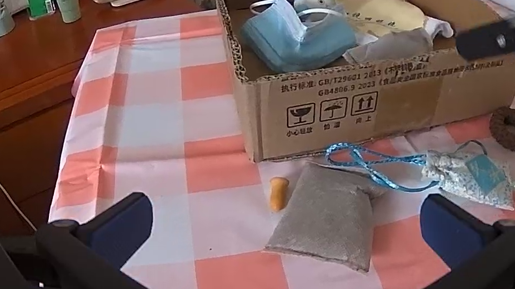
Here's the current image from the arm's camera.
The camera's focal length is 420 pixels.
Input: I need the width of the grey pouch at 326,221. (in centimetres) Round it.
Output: Something like 6 centimetres.
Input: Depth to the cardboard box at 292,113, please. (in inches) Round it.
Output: The cardboard box at 292,113 sits about 11 inches away.
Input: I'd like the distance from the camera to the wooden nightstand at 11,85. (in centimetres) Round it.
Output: Roughly 48 centimetres from the viewpoint.
